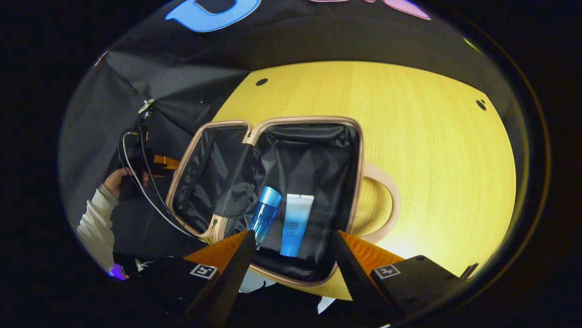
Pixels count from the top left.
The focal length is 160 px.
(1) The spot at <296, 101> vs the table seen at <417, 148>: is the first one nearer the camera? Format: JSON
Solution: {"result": false}
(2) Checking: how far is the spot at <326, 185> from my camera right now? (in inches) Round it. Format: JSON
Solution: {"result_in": 12}
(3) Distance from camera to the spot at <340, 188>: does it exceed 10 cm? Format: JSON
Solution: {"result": true}
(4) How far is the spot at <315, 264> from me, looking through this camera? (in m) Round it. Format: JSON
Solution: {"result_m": 0.23}
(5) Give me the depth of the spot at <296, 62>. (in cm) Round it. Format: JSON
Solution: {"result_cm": 52}
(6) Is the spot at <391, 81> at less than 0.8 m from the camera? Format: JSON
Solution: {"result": true}
